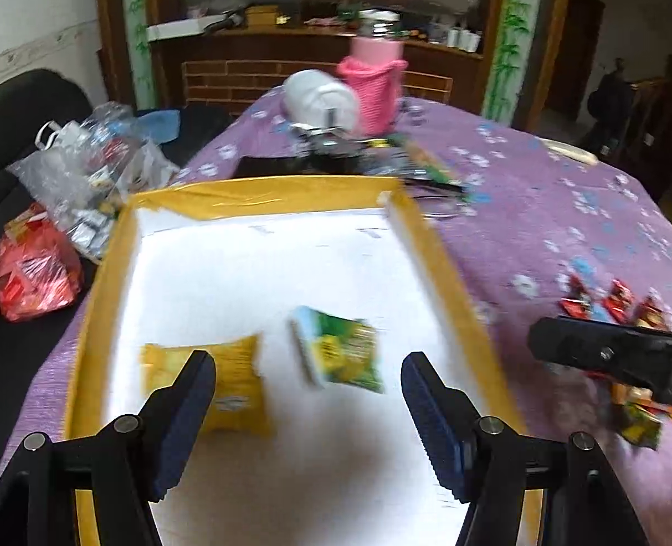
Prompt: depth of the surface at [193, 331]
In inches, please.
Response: 8.2 inches, roughly.

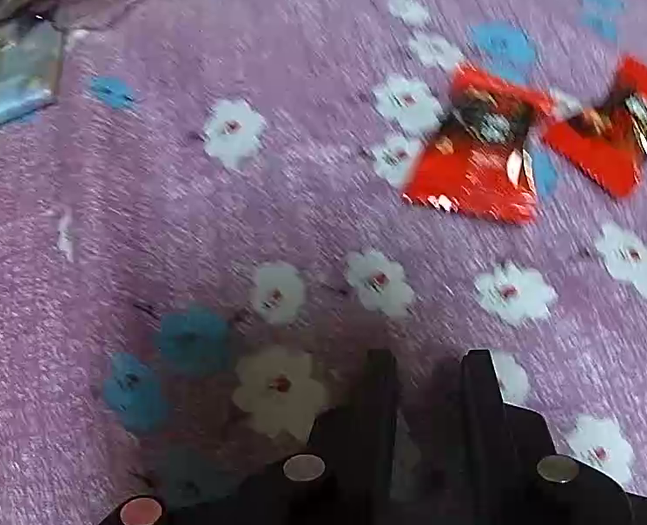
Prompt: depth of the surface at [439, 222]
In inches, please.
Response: 6.0 inches, roughly.

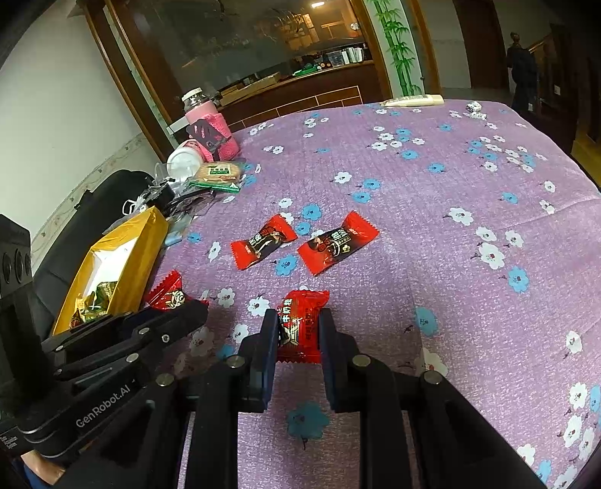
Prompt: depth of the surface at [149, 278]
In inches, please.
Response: 10.8 inches, roughly.

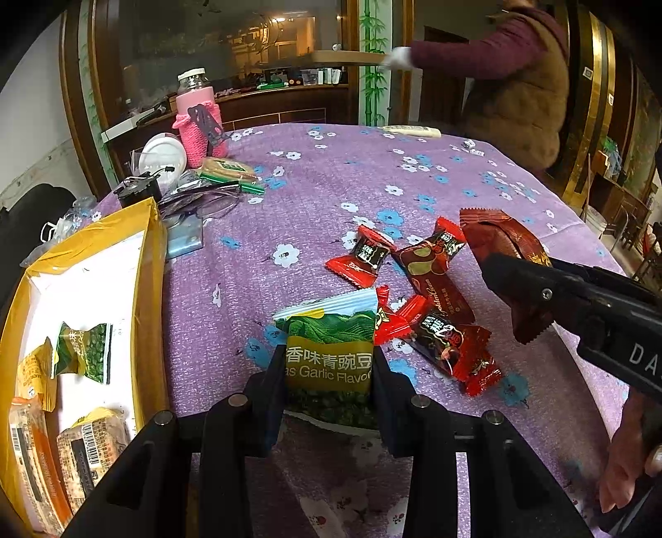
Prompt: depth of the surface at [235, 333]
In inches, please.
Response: 6.2 inches, roughly.

